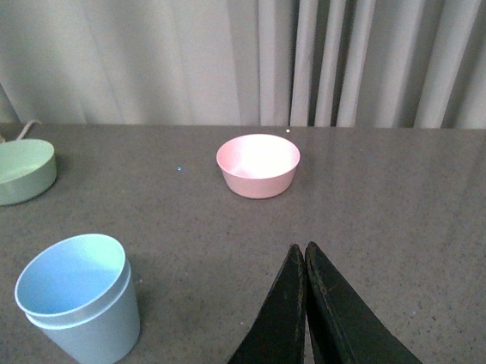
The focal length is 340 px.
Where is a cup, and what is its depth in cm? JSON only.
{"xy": [75, 292], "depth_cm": 29.7}
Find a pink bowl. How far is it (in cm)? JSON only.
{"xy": [258, 163], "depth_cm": 54.9}
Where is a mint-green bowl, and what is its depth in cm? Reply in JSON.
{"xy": [27, 159], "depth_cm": 54.5}
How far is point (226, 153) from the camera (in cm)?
52.0
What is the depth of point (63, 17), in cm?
57.5
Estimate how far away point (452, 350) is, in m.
0.302
